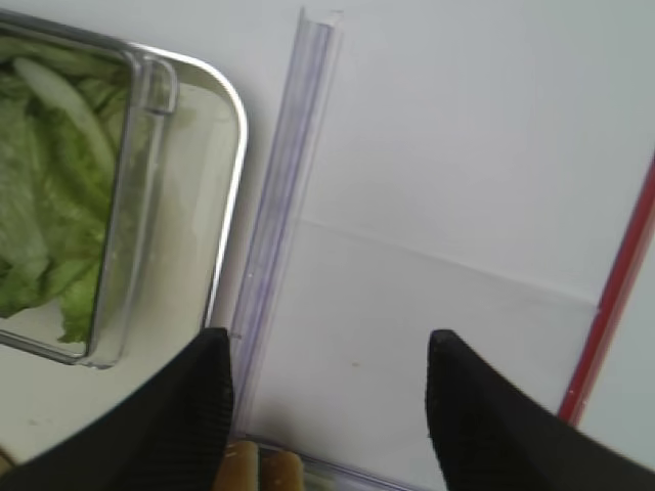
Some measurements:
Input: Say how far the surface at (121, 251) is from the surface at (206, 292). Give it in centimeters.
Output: 4.9 centimeters
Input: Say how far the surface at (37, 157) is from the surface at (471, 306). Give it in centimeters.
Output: 21.4 centimeters
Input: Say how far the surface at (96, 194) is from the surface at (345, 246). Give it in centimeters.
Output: 11.7 centimeters
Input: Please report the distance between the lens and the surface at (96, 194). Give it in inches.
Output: 8.8 inches
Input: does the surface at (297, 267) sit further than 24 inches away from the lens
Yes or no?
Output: No
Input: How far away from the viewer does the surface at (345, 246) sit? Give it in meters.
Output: 0.250 meters
